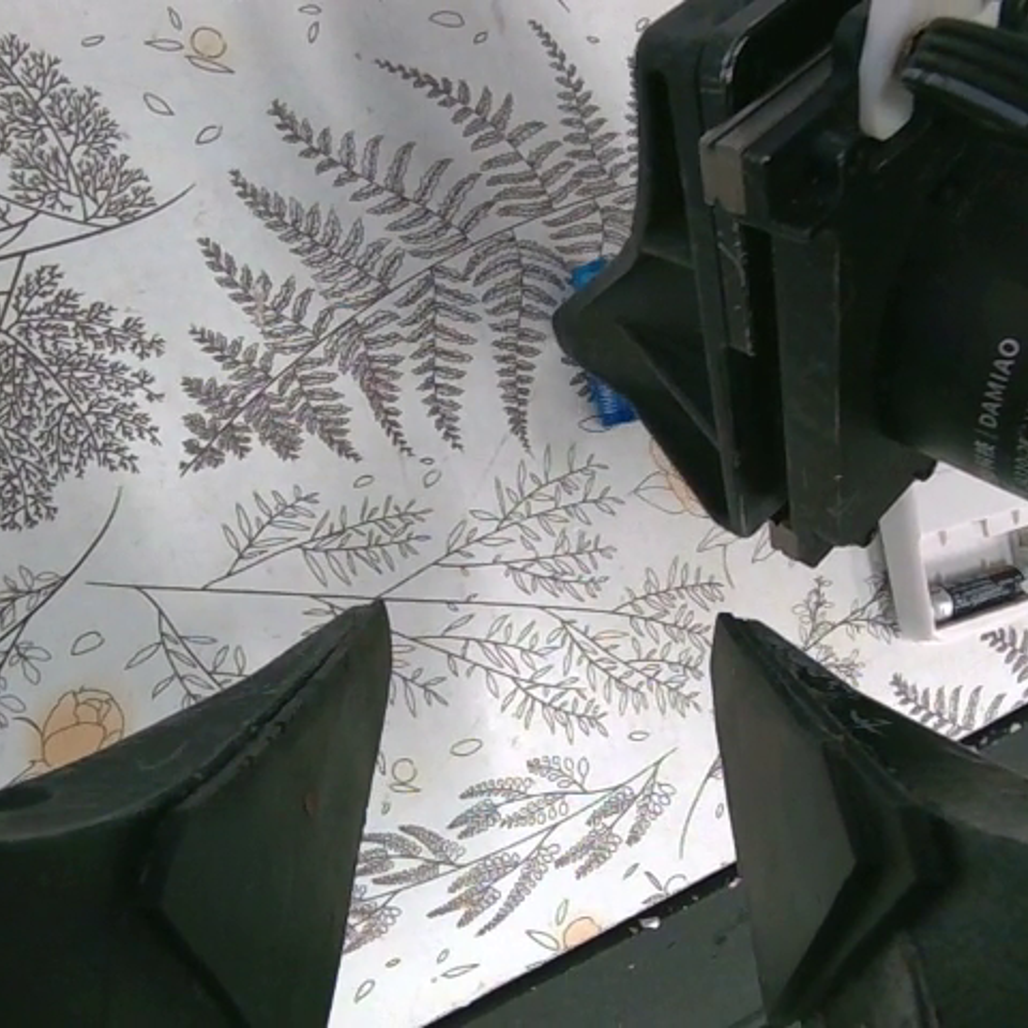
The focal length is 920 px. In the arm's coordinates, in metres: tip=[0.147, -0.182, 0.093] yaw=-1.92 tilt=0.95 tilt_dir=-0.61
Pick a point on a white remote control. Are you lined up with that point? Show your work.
White remote control: at (934, 566)
Spot straight below the gripper: (440, 607)
Gap right in the image ≈ 0.142 m
Gap up in the image ≈ 0.010 m
Image right, in the arm's axes = (cos(yaw), sin(yaw)) = (cos(-1.92), sin(-1.92)) = (-0.342, -0.940)
Image up, in the arm's axes = (-sin(yaw), cos(yaw)) = (0.940, -0.342)
Move = gap right × image right + gap up × image up = 0.142 × (-0.342, -0.940) + 0.010 × (0.940, -0.342) = (-0.039, -0.137) m
Goal = tip + move = (0.147, -0.182) + (-0.039, -0.137) = (0.108, -0.319) m
Length of the move = √((-0.039)² + (-0.137)²) = 0.142 m
Lined up (within 0.02 m)? 0.142 ≥ 0.02, so no
